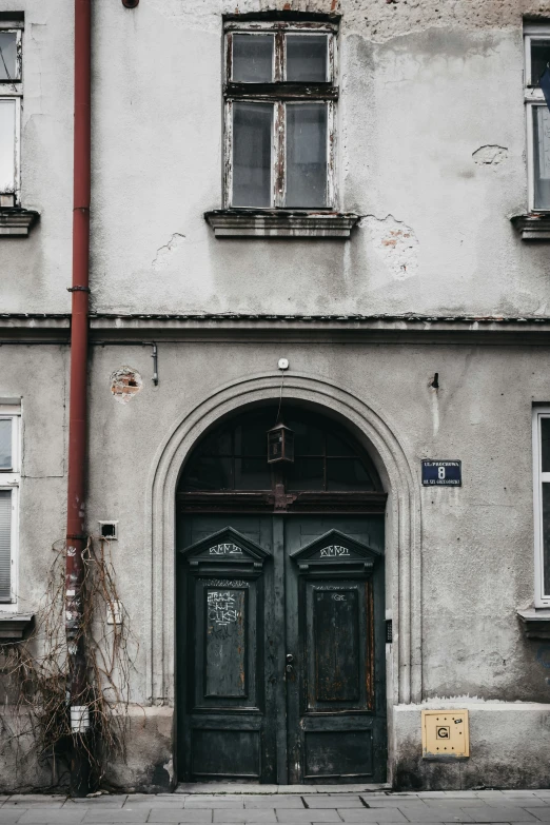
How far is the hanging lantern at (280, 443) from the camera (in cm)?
852.3
